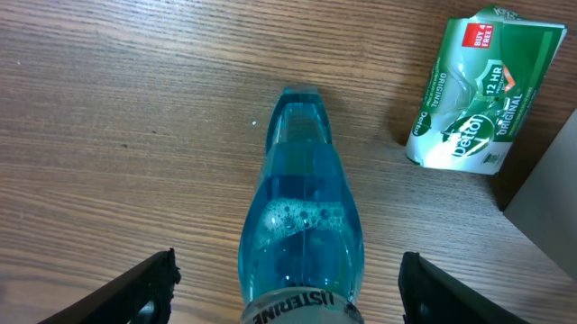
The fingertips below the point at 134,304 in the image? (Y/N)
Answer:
N.
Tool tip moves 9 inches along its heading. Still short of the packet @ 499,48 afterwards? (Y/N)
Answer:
N.
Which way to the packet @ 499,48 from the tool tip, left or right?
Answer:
Right.
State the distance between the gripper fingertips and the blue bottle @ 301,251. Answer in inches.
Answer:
1.0 inches.
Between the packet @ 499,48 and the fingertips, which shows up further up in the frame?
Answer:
The packet @ 499,48.
